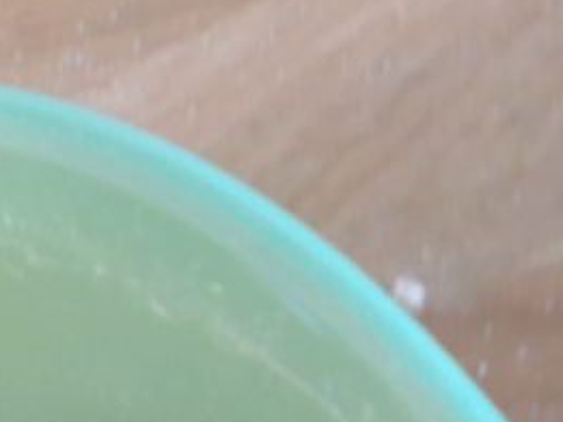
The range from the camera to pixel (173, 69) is 7.5 inches.
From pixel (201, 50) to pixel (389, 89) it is 1.1 inches.
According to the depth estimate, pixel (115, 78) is 7.7 inches from the camera.
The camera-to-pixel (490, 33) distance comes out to 6.9 inches.
